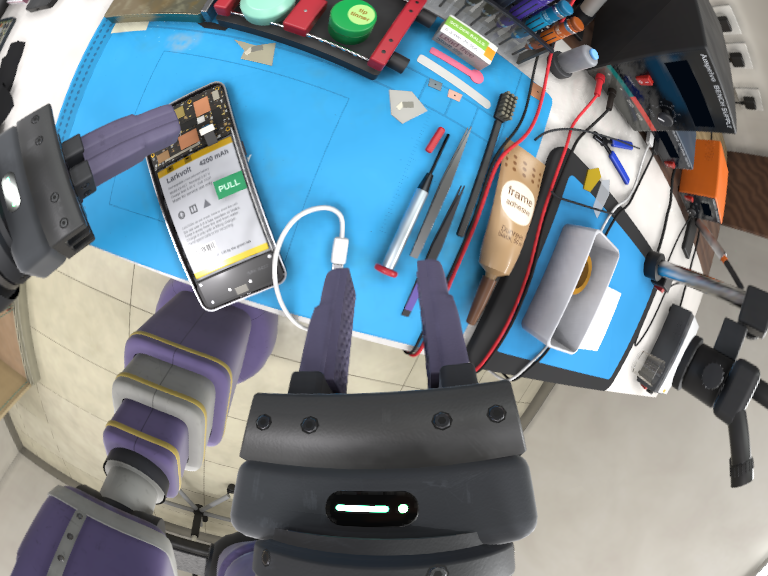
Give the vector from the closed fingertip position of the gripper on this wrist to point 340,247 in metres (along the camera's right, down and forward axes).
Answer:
(-0.032, -0.025, 0.082)

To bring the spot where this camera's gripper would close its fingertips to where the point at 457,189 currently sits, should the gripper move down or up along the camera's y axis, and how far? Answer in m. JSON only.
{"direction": "up", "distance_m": 0.076}

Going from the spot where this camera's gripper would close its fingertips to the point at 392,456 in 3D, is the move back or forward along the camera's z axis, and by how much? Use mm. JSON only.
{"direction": "back", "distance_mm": 74}

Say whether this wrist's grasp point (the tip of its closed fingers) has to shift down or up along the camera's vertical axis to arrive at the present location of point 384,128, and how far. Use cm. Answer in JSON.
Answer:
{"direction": "up", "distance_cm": 11.5}

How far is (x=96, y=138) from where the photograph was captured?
76 millimetres

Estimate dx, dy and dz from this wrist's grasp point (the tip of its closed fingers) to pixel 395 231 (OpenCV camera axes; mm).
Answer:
(9, -39, 94)

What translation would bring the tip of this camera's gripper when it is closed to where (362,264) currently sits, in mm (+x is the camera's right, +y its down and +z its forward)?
(-17, -14, 96)

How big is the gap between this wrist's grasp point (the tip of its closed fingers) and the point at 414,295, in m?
0.12

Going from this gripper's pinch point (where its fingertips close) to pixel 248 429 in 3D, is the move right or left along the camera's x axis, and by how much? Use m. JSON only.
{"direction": "left", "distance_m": 0.035}

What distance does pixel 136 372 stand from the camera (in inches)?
15.37

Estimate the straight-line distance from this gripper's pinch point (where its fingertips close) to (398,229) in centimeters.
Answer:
9.5

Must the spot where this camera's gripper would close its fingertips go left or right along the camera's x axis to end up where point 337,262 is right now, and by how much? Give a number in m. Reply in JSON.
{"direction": "left", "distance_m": 0.035}

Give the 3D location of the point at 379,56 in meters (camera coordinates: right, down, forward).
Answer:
(-0.003, -0.158, 0.155)

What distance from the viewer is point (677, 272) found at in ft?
0.88

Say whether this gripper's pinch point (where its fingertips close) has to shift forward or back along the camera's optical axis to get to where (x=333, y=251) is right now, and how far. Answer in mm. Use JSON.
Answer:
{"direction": "forward", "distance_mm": 82}

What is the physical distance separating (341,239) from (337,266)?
2.1cm

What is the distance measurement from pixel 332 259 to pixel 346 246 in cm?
1.4

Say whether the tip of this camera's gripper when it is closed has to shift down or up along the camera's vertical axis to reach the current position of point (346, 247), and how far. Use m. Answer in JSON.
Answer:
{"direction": "up", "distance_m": 0.025}

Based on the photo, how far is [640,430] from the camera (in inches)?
34.56
